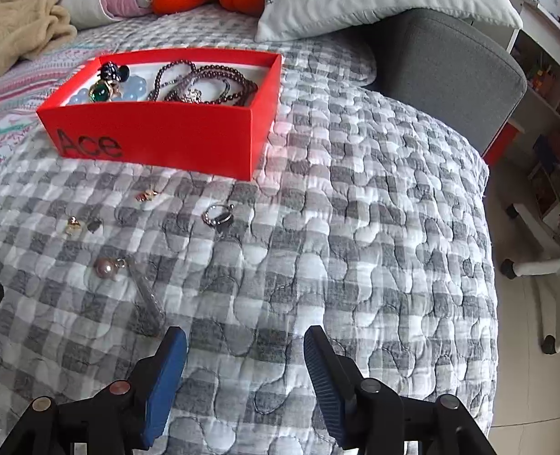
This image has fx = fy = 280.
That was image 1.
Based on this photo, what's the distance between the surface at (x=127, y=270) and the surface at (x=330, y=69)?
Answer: Around 36.0 centimeters
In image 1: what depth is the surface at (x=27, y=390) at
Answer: Around 8.7 centimeters
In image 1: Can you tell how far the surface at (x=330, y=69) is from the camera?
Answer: Around 34.7 centimeters
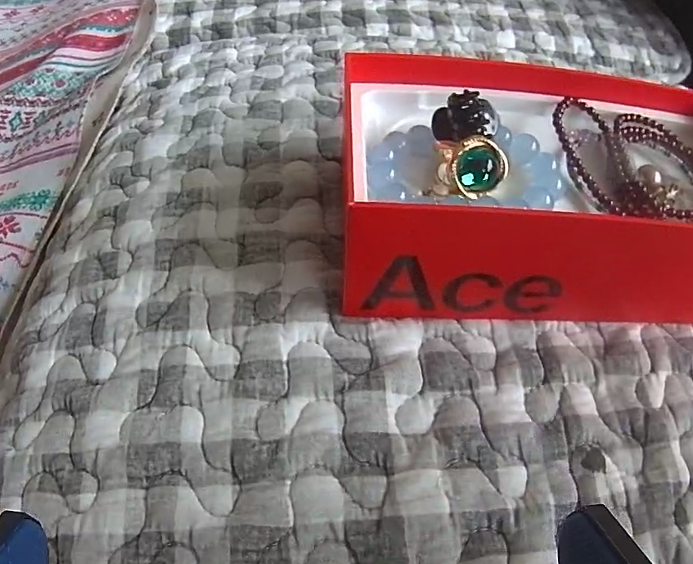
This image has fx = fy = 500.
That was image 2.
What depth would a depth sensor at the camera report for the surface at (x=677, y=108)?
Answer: Around 24.6 centimeters
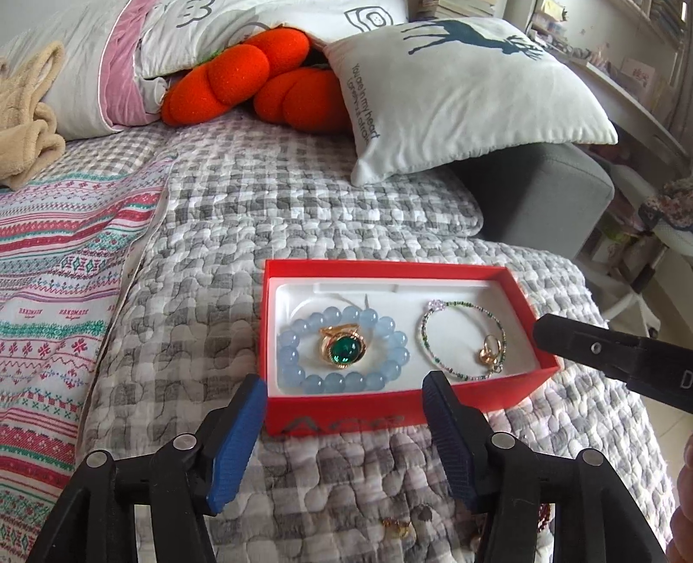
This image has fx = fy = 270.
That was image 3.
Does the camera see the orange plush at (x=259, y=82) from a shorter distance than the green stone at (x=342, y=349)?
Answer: Nope
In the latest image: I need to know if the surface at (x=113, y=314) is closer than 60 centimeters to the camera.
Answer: Yep
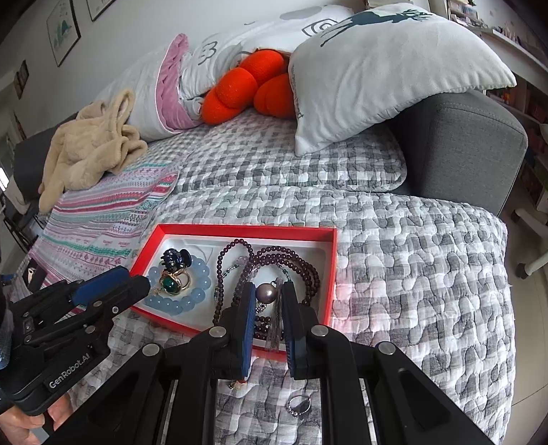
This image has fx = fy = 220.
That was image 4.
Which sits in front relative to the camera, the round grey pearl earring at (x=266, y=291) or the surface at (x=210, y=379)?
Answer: The surface at (x=210, y=379)
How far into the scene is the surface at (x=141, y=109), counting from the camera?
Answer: Around 65.9 centimeters
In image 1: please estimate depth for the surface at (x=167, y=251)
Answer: Around 15.1 centimeters
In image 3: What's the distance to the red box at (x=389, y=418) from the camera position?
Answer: Around 16.9 centimeters
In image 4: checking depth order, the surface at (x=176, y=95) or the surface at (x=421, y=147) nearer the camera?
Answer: The surface at (x=421, y=147)
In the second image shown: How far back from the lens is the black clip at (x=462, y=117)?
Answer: Around 21.1 centimeters
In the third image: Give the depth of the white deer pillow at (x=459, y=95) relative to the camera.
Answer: Around 33.1 centimeters
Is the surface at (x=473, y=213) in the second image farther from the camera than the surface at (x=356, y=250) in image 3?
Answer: Nope
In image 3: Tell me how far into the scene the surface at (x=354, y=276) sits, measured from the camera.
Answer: Around 21.1 centimeters
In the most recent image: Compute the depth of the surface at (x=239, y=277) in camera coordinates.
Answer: Around 17.0 centimeters
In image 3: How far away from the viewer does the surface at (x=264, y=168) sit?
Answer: Around 42.3 centimeters
